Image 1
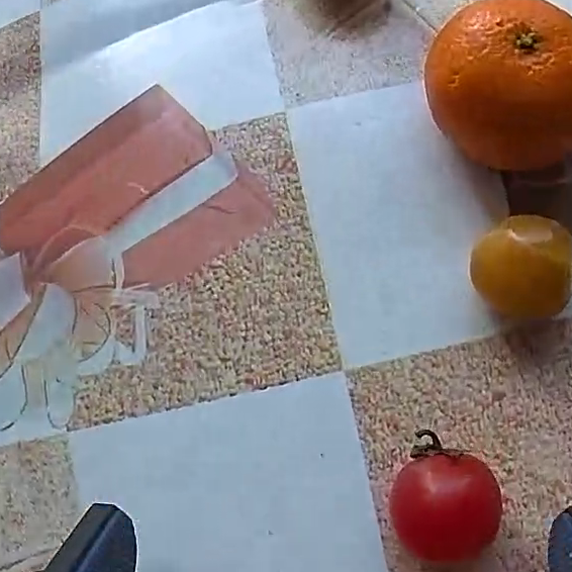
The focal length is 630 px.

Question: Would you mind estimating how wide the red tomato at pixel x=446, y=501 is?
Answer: 2.2 cm

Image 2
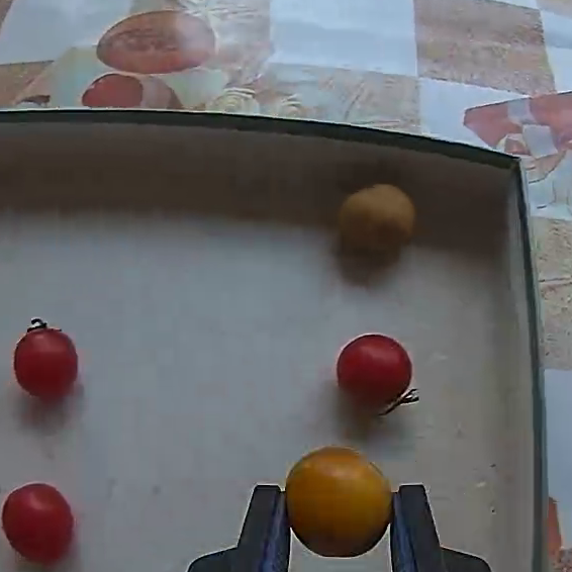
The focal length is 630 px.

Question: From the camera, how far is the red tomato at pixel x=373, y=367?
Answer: 18.4 cm

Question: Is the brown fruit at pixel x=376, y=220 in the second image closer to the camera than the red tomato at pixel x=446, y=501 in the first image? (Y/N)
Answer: N

